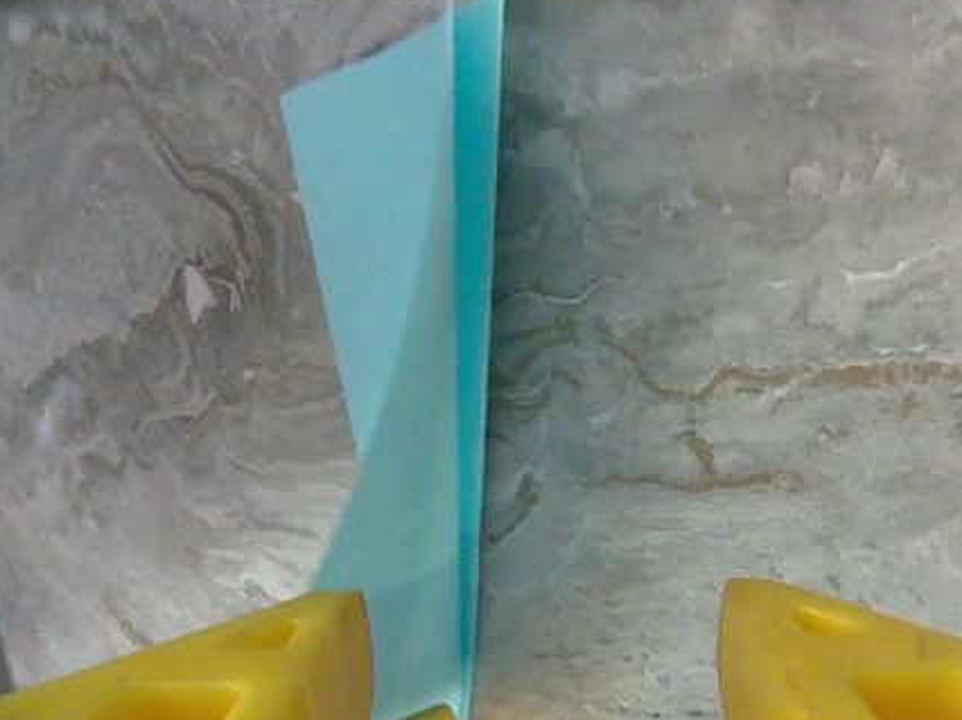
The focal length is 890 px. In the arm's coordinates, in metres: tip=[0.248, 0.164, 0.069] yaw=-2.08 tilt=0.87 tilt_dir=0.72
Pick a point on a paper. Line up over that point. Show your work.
Paper: pixel (403, 364)
Spot straight below the gripper: (820, 485)
Offset right in the image ~ -0.095 m
Offset up in the image ~ 0.003 m
Image right, in the arm's axes = (cos(yaw), sin(yaw)) = (cos(-2.08), sin(-2.08)) = (-0.487, -0.873)
Image up, in the arm's axes = (-sin(yaw), cos(yaw)) = (0.873, -0.487)
Move = offset right * image right + offset up * image up = -0.095 * (-0.487, -0.873) + 0.003 * (0.873, -0.487) = (0.049, 0.081) m
New position = tip + move = (0.248, 0.164) + (0.049, 0.081) = (0.297, 0.245) m
Length of the move = sqrt(0.049**2 + 0.081**2) = 0.095 m
Lined up before moving (within 0.02 m)? 0.095 >= 0.02, so no
